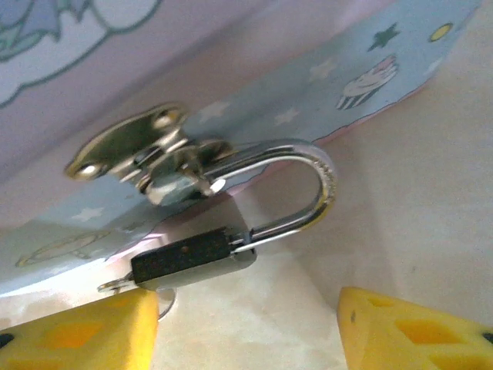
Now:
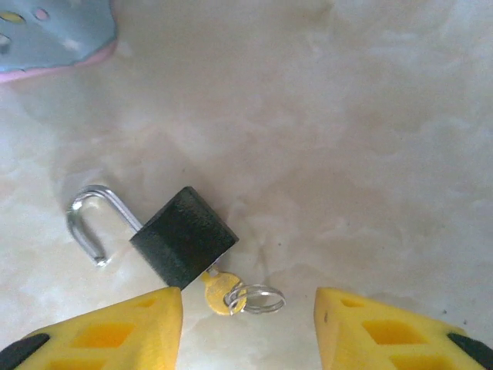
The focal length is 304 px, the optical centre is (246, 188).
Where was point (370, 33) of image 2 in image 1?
out of view
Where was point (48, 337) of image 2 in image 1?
on the gripper
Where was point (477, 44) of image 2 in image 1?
out of view
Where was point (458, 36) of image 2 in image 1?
out of view
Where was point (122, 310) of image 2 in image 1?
on the gripper
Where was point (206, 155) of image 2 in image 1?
[446, 252]
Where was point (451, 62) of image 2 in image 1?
out of view
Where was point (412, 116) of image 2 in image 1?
out of view
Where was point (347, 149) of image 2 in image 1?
out of view
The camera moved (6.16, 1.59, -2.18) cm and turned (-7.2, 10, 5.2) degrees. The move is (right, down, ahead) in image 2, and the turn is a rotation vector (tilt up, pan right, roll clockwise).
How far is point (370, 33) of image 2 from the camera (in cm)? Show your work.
In image 1: out of view, so can't triangulate
Depth by eye ≈ 12.1 cm
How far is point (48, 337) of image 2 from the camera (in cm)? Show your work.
In image 1: it moves with the camera, so can't triangulate
Depth by eye ≈ 6.3 cm
